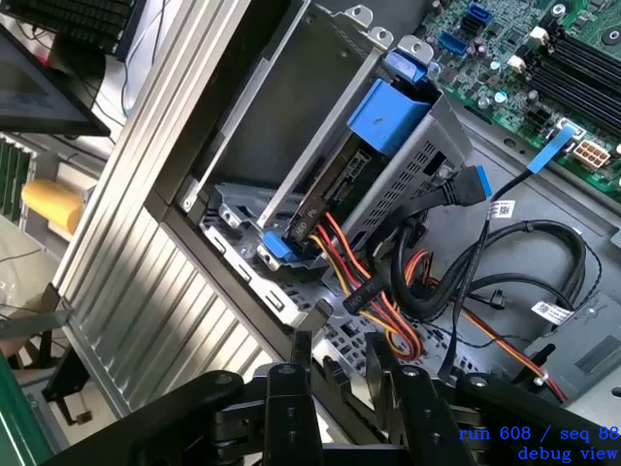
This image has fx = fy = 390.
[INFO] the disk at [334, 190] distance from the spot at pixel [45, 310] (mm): 618
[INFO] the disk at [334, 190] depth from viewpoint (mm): 196
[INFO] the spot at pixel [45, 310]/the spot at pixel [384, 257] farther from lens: spot at pixel [45, 310]
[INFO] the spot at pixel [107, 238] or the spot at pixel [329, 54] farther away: spot at pixel [107, 238]
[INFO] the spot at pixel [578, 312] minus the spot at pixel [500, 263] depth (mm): -70
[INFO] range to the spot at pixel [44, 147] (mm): 717
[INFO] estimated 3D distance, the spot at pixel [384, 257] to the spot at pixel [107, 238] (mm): 431
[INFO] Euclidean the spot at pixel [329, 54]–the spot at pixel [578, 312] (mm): 221
